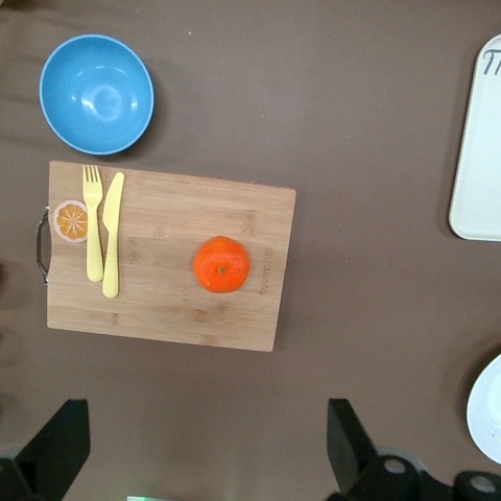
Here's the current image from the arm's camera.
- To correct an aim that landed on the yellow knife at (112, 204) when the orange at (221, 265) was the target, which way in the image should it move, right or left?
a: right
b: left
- a
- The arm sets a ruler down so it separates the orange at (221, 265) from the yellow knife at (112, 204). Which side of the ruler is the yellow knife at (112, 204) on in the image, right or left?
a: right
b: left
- b
